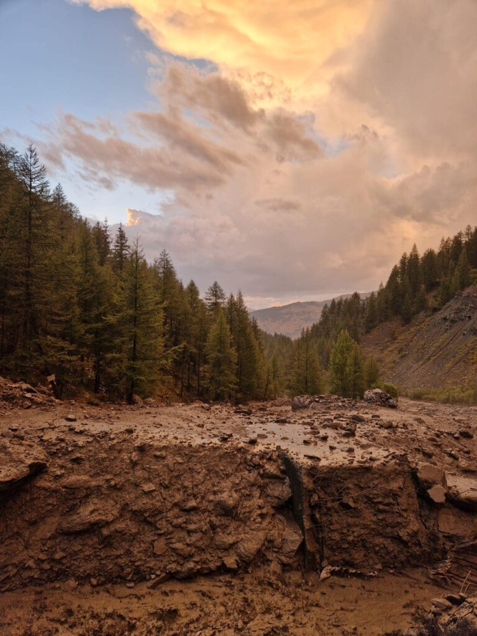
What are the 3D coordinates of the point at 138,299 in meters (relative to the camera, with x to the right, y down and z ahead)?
(-6.85, -1.26, 18.89)

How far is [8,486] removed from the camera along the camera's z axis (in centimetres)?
760

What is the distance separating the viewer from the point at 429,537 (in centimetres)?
835

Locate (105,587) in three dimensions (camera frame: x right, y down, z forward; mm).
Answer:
(-3554, 7232, 7371)

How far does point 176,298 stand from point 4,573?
31291 mm

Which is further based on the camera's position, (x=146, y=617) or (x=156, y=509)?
(x=156, y=509)

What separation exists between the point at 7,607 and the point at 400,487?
36.7ft

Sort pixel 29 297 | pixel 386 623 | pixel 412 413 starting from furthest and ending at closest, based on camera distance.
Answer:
pixel 412 413 > pixel 29 297 > pixel 386 623

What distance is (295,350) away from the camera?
1959 inches

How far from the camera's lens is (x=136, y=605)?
7.03 metres

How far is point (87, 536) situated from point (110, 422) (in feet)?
15.7

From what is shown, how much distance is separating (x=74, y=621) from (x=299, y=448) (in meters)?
7.87

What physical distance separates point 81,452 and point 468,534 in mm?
12261

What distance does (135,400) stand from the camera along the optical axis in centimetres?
1956

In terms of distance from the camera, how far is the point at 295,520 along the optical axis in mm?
8781

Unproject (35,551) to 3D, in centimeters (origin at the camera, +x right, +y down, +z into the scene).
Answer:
(-551, 631, 745)

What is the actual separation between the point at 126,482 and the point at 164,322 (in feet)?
97.6

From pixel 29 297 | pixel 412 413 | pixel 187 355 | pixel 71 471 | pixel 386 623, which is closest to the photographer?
pixel 386 623

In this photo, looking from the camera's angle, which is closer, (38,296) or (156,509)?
(156,509)

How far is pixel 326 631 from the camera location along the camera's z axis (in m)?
6.55

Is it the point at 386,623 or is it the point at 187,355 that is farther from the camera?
the point at 187,355

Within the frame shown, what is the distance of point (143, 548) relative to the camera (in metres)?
7.93

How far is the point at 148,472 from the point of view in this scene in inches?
356
